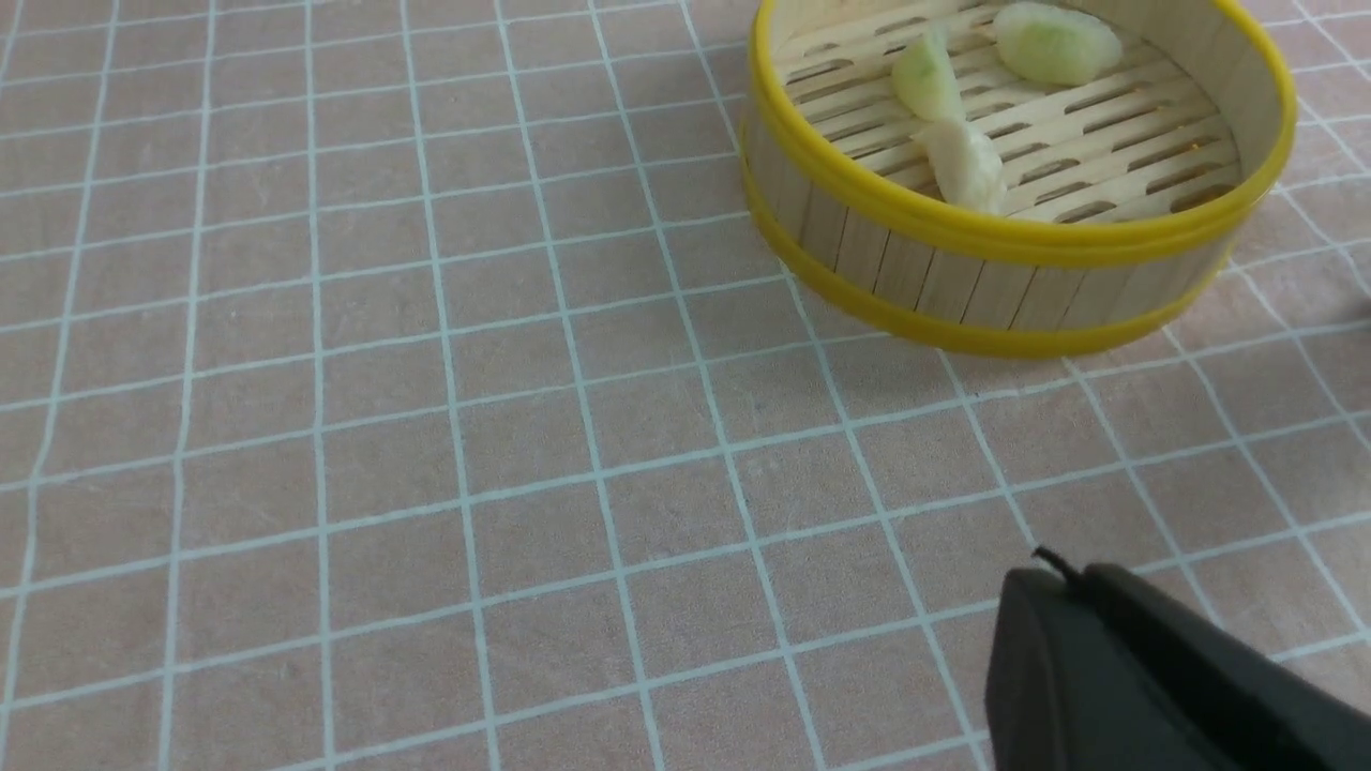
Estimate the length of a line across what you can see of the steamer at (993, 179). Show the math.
Real size ≈ 20.4 cm
Endpoints: (743, 179), (1278, 179)
Apparent size = 1278 − 743 = 535 px
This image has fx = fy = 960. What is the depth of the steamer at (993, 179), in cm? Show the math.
Depth = focal length × real size / apparent size = 960 × 20.4 / 535 = 36.6 cm
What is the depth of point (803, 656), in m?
0.316
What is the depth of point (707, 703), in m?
0.307
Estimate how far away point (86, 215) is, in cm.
41.7
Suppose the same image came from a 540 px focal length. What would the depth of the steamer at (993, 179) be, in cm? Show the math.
Depth = focal length × real size / apparent size = 540 × 20.4 / 535 = 20.6 cm
